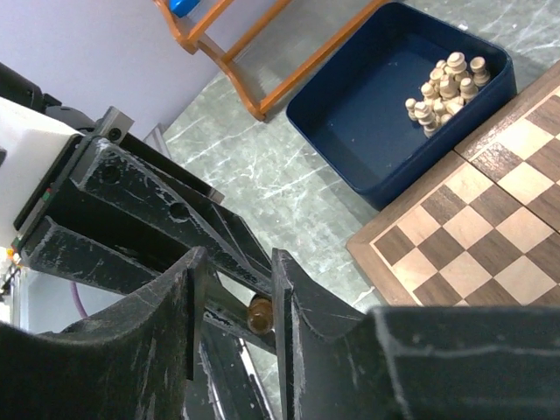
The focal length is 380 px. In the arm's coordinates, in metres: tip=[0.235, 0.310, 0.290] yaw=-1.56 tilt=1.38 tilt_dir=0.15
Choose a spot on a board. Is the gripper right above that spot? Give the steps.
Board: at (496, 235)
Spot straight below the gripper: (419, 336)
Offset right in the picture: about 0.079 m
Offset up in the picture: about 0.075 m
Picture right, in the arm's axes = (cos(yaw), sin(yaw)) = (cos(-1.56), sin(-1.56)) = (0.011, -1.000)
Picture up, in the arm's axes = (-sin(yaw), cos(yaw)) = (1.000, 0.011)
Move = offset right * picture right + offset up * picture up = 0.079 * (0.011, -1.000) + 0.075 * (1.000, 0.011) = (0.076, -0.078) m
Target = tip + move = (0.235, 0.310) + (0.076, -0.078) = (0.311, 0.232) m
Length of the move = sqrt(0.076^2 + (-0.078)^2) = 0.109 m
Lined up (within 0.02 m)? 0.109 >= 0.02, so no
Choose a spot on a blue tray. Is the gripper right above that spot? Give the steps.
Blue tray: at (346, 113)
Spot straight below the gripper: (419, 336)
Offset right in the picture: about -0.045 m
Offset up in the picture: about 0.286 m
Picture right, in the arm's axes = (cos(yaw), sin(yaw)) = (cos(-1.56), sin(-1.56)) = (0.011, -1.000)
Picture up, in the arm's axes = (-sin(yaw), cos(yaw)) = (1.000, 0.011)
Move = offset right * picture right + offset up * picture up = -0.045 * (0.011, -1.000) + 0.286 * (1.000, 0.011) = (0.286, 0.048) m
Target = tip + move = (0.235, 0.310) + (0.286, 0.048) = (0.521, 0.358) m
Length of the move = sqrt(0.286^2 + 0.048^2) = 0.290 m
Lined up (within 0.02 m)? 0.290 >= 0.02, so no
